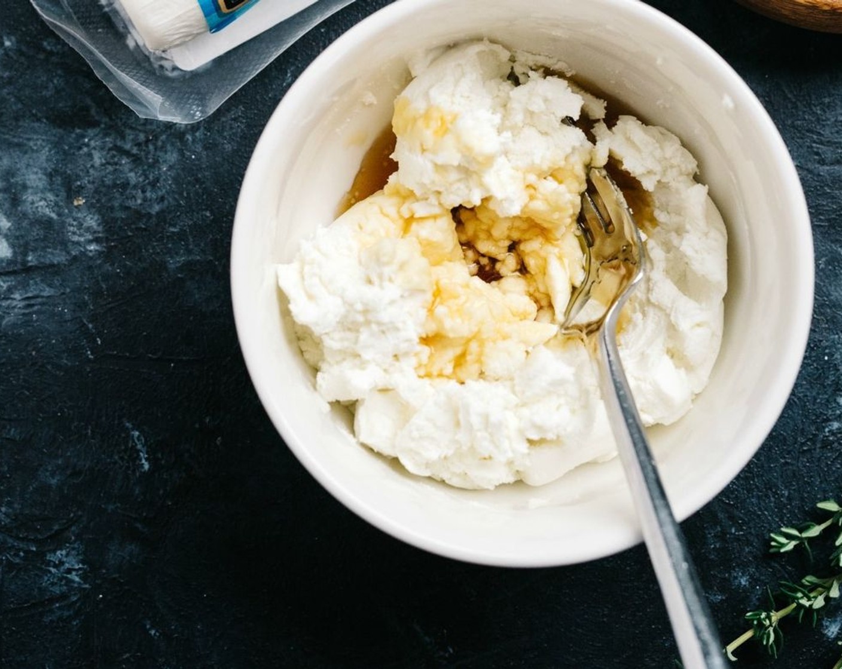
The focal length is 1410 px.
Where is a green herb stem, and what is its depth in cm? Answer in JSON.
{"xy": [751, 631], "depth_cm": 41.1}
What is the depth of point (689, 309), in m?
0.38
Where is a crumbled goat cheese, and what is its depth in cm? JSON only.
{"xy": [503, 277], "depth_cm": 38.8}
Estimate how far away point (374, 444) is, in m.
0.37
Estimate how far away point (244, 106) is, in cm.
41.1
